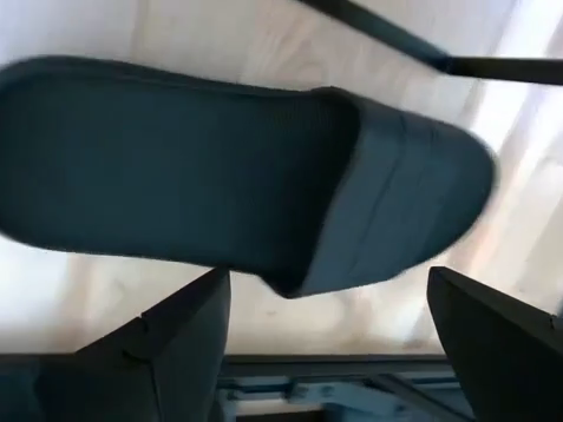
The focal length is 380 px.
<question>Going 5 centimeters along the direction the fingers point: short of the black slide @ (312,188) still? (yes/no)</question>
<answer>yes</answer>
<question>Looking at the image, how far left or right of the fingertips is the black slide?</question>
<answer>left 0.2 centimeters</answer>
